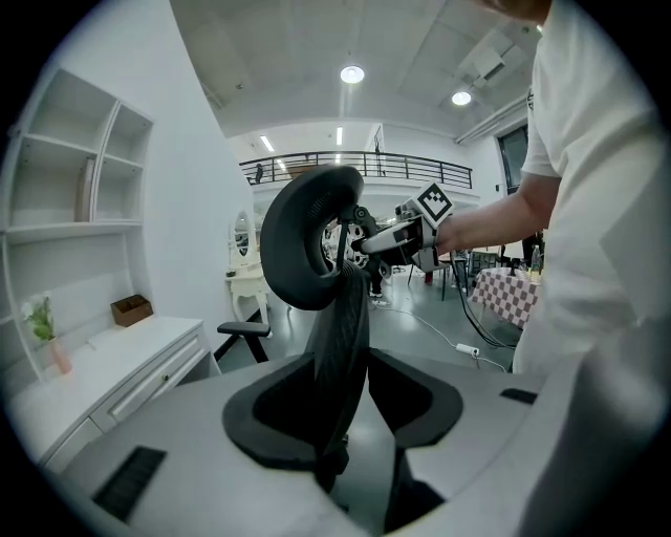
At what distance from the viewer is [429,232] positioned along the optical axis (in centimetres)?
25.0

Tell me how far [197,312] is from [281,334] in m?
1.048

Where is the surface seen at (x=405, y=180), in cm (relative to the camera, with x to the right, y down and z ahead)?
(206.0, -264.7, 422.2)

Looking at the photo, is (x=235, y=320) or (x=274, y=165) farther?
(x=274, y=165)

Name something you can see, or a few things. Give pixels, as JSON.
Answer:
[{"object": "backrest", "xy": [340, 347]}]

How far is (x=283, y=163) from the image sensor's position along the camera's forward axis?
4342 millimetres

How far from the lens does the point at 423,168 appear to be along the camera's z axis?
417.7cm

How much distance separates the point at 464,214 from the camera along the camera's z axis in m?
0.262

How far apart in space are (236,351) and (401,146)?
6.385 metres

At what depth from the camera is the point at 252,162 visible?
431.5 cm

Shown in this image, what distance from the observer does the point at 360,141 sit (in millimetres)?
5803

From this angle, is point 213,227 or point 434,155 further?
point 434,155

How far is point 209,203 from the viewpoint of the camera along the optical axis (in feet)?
4.286

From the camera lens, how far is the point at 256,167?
4475 mm

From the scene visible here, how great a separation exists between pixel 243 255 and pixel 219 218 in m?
0.722

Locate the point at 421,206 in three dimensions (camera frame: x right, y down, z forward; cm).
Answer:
(14.6, -10.7, 24.4)

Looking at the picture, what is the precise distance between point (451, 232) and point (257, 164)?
619.8 cm

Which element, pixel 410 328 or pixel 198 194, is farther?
pixel 410 328
